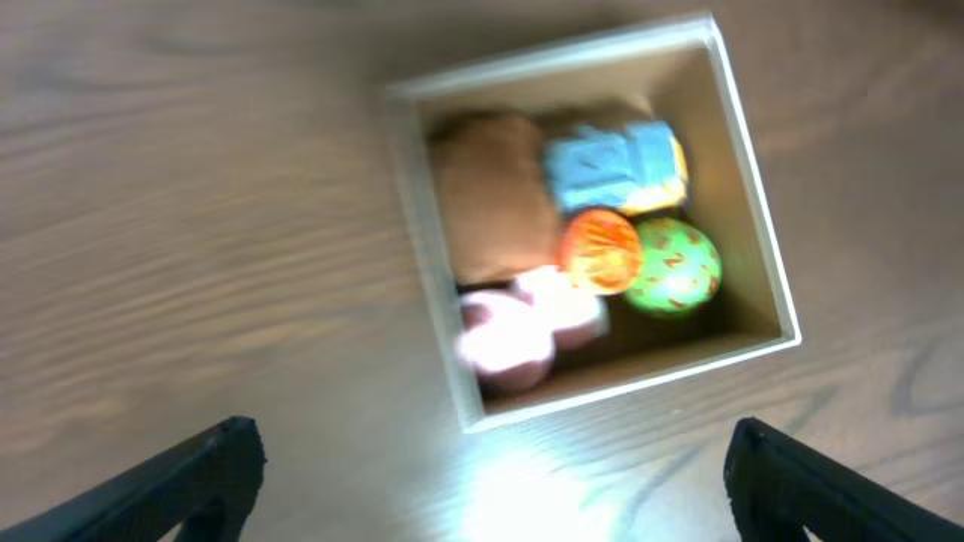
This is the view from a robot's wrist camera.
Q1. To bring the box seen at column 654, row 65 to the brown plush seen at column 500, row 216, should the robot move it toward the left or the right side of the image?
A1. left

Q2. Which way, up or down in the image, would the brown plush have to slide to end up at the box seen at column 654, row 65?
A2. up

Q3. With the gripper fingers opening to 5 cm, is the brown plush narrow enough to fit between them?
A3. no

